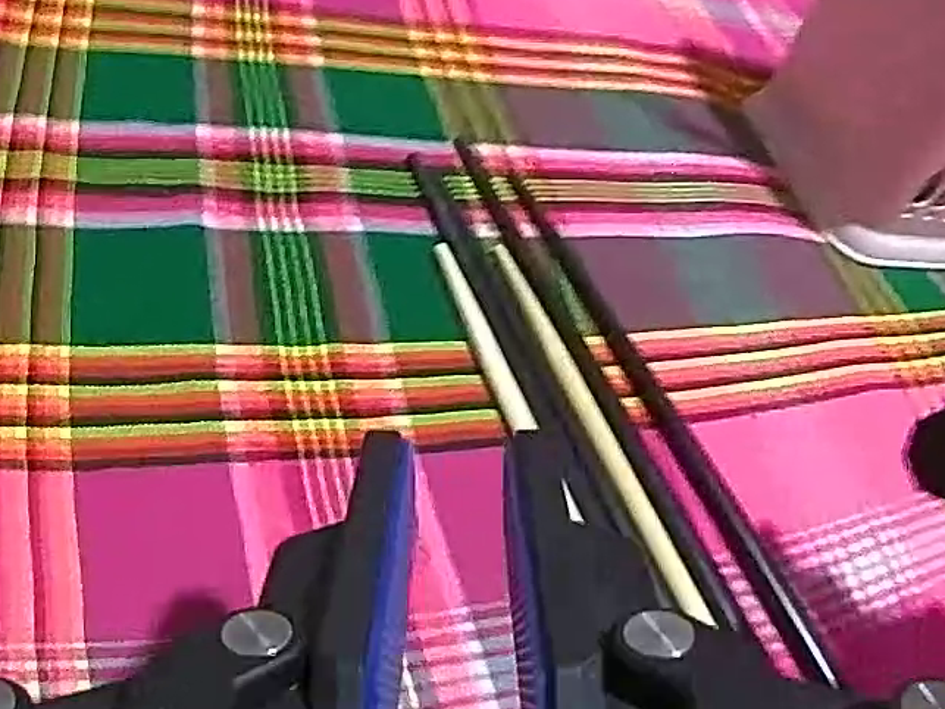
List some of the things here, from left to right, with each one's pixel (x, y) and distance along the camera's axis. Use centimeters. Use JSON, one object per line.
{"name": "beige chopstick", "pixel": [500, 381], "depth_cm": 22.5}
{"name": "black chopstick", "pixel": [509, 325], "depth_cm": 24.0}
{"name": "beige chopstick", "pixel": [620, 477], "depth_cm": 21.6}
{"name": "black chopstick", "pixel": [775, 593], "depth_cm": 20.6}

